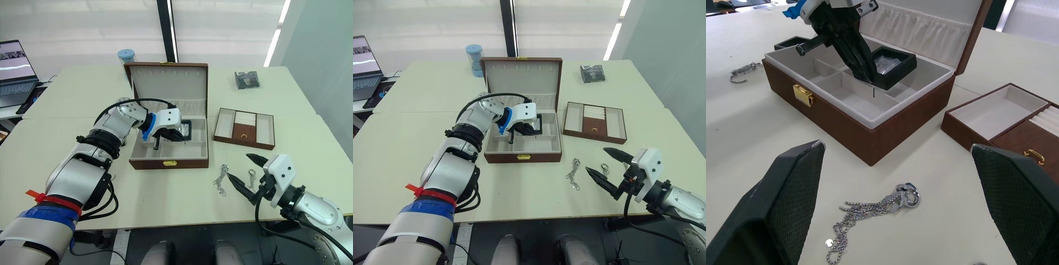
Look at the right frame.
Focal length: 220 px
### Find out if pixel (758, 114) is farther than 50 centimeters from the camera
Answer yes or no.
no

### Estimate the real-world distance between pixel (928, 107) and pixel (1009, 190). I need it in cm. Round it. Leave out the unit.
21

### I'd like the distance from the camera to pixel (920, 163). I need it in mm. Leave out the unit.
244

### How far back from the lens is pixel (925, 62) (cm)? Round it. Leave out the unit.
32

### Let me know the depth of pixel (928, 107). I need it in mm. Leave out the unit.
278

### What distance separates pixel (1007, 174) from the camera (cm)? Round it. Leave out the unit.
8

